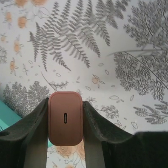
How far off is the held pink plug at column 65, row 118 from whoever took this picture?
134mm.
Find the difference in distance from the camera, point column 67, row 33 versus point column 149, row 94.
41mm.
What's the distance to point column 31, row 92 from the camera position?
275mm.
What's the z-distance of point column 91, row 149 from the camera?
98mm.
